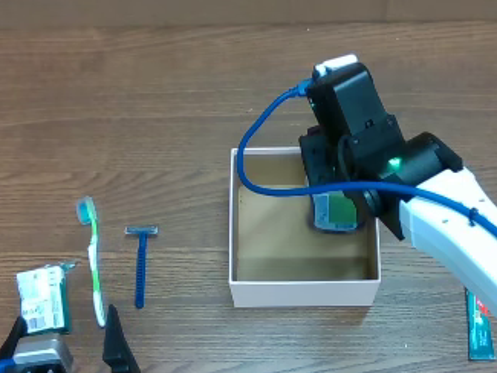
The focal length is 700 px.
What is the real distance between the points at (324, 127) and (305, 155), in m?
0.101
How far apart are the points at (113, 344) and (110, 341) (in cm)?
0.6
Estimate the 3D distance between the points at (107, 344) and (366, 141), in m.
0.325
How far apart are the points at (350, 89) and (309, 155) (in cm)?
14.8
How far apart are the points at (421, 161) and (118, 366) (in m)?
0.363
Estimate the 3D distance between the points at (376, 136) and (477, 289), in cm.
17.5
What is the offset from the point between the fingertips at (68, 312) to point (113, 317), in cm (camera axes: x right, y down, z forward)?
5.4, 0.4, -1.7
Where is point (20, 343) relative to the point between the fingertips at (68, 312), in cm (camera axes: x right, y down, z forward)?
-5.0, 3.3, -0.3
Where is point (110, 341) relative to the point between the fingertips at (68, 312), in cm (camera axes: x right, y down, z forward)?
5.9, 2.6, -4.9
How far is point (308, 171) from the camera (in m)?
0.755
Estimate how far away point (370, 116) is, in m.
0.622
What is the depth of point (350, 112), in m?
0.615
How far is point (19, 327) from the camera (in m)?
0.739
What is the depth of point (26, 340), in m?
0.755
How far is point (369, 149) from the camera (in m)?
0.629
